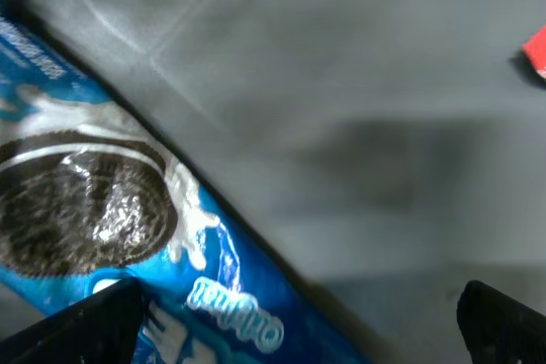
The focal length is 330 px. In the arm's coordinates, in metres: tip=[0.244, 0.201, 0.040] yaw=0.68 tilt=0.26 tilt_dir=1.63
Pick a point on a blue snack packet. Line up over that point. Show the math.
Blue snack packet: pixel (96, 213)
Going straight down, the gripper lands at: (289, 277)
Gap right in the picture ≈ -0.056 m
Gap up in the picture ≈ 0.023 m
Picture right, in the arm's axes = (cos(yaw), sin(yaw)) = (cos(0.68), sin(0.68)) = (0.778, 0.629)
Picture up, in the arm's axes = (-sin(yaw), cos(yaw)) = (-0.629, 0.778)
Move = gap right × picture right + gap up × picture up = -0.056 × (0.778, 0.629) + 0.023 × (-0.629, 0.778) = (-0.058, -0.017) m
New position = tip + move = (0.244, 0.201) + (-0.058, -0.017) = (0.186, 0.184) m
Distance to move = √((-0.058)² + (-0.017)²) = 0.060 m
Lined up before moving (within 0.02 m)? 0.060 ≥ 0.02, so no
